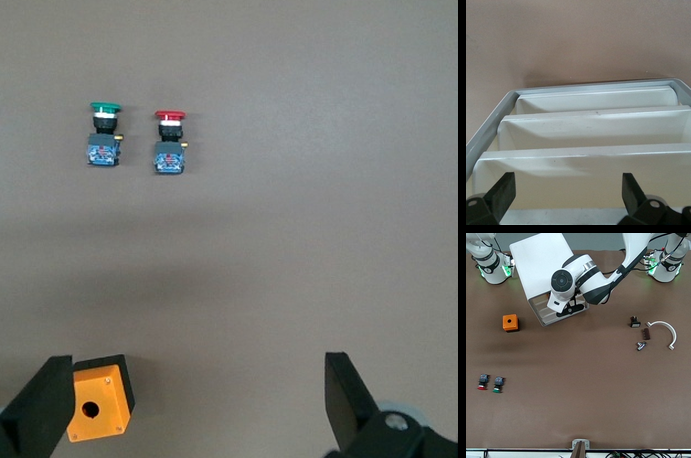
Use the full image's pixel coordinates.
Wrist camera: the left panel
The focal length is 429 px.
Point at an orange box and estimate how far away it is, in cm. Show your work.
Pixel: (100, 396)
Opposite edges: (91, 360), (104, 437)
Span in the image = sqrt((104 - 91)^2 + (437 - 360)^2) = 78 px
Real span ≈ 9.8 cm
Depth = focal length * real span / span in the image = 429 * 9.8 / 78 = 53.9 cm
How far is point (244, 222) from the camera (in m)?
0.57
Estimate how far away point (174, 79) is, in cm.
55.1
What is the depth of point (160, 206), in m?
0.57
